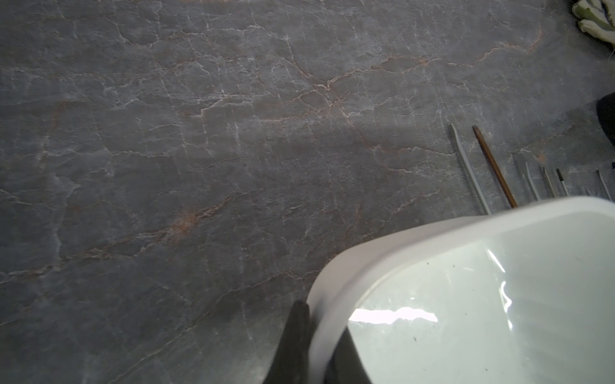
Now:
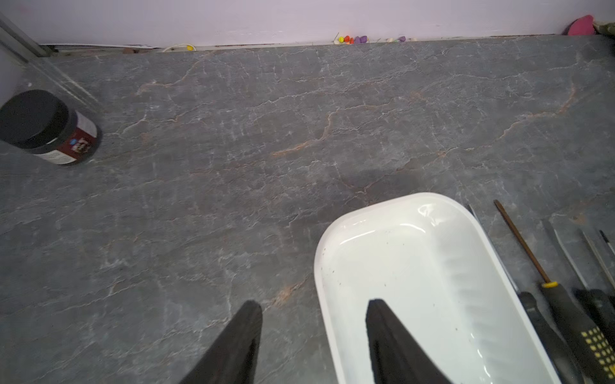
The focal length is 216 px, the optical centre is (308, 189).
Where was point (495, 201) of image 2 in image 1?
[474, 126]
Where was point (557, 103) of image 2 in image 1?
[528, 41]
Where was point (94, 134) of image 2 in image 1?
out of view
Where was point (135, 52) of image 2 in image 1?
out of view
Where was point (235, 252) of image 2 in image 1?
[80, 146]
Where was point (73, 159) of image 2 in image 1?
out of view
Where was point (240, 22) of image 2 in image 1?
out of view
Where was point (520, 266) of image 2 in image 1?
[493, 200]
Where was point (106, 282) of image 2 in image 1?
out of view
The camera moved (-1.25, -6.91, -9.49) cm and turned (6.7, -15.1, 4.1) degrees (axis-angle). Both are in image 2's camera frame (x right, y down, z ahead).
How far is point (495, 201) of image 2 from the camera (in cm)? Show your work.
Match in image 1: (474, 126)
Lens distortion: small
With the camera's turn undone = (474, 126) rotated by (-6.7, 15.1, -4.1) degrees = (575, 122)
Disparity in x = 575 - 495 = 80 px
Pixels from centre = 575 - 308 = 267 px
Depth = (focal length · move right - pixels from centre · move ahead) / disparity = (216 · (-1.25) - 267 · (-9.49)) / 80 = (-270 - (-2533.83)) / 80 = 2263.83 / 80 = 28.3 cm
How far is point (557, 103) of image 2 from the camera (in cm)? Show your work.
Match in image 1: (528, 41)
Lens distortion: small, but non-square pixels can throw off triangulation
Depth ≈ 33.8 cm
